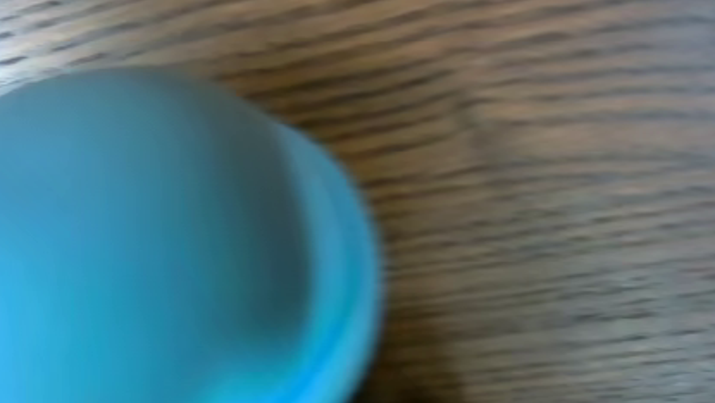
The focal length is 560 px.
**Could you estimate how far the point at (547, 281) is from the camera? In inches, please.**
3.6 inches

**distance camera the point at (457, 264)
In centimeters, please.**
9.0 centimeters

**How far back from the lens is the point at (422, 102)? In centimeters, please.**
8.4 centimeters

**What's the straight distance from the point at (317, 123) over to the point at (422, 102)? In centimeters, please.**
1.5 centimeters

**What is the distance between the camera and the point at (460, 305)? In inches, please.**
3.6 inches

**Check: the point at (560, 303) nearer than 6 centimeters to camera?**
No

